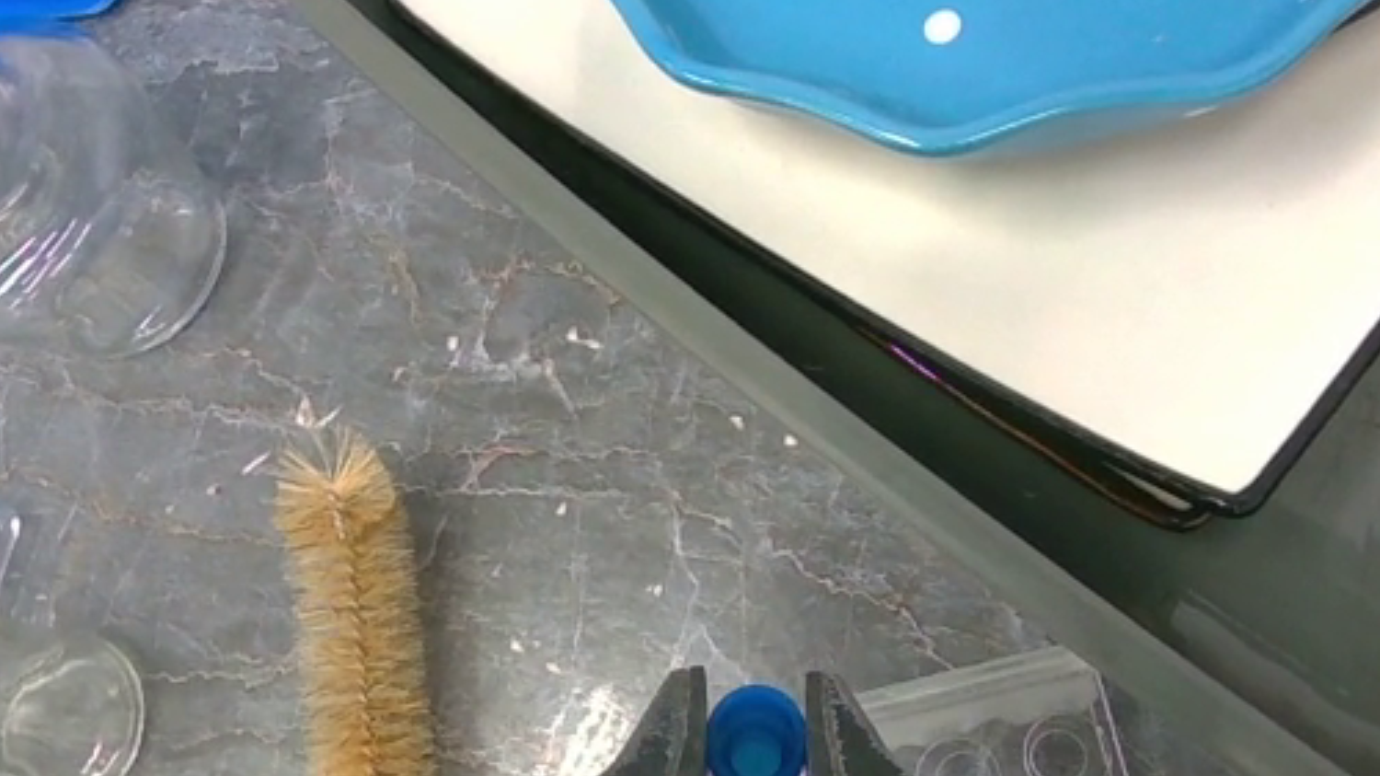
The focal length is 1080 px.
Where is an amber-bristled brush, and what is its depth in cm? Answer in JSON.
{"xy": [343, 523], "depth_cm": 23.4}
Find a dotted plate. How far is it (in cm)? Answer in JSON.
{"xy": [925, 17], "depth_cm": 20.0}
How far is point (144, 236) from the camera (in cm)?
25.4
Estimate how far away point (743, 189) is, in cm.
22.0
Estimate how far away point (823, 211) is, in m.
0.216
